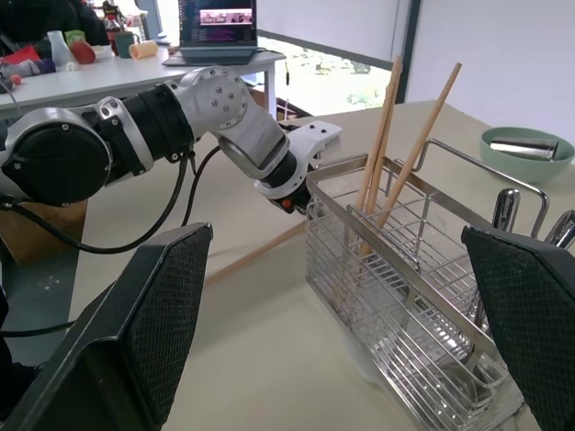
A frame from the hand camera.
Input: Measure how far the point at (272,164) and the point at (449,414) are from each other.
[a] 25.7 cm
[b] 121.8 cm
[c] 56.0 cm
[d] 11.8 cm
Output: [a]
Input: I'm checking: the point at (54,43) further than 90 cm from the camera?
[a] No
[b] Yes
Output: [b]
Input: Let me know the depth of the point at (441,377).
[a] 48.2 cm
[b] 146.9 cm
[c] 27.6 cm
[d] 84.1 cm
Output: [c]
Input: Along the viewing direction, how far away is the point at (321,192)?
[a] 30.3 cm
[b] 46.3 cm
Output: [a]
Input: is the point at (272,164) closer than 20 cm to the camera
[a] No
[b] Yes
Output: [a]
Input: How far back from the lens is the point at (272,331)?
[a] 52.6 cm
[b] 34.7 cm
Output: [b]
